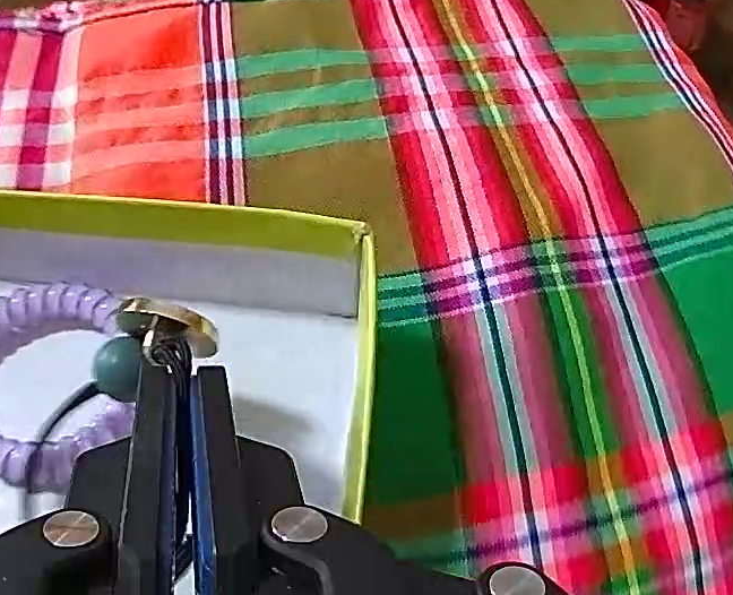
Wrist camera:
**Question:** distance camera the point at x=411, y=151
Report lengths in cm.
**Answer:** 19.4

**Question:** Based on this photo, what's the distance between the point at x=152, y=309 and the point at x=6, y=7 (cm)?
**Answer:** 46.8

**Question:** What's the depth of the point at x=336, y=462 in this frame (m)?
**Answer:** 0.147

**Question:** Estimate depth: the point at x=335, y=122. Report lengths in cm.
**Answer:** 19.8

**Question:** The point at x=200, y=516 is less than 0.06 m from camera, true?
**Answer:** no

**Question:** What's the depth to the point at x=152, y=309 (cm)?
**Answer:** 12.9

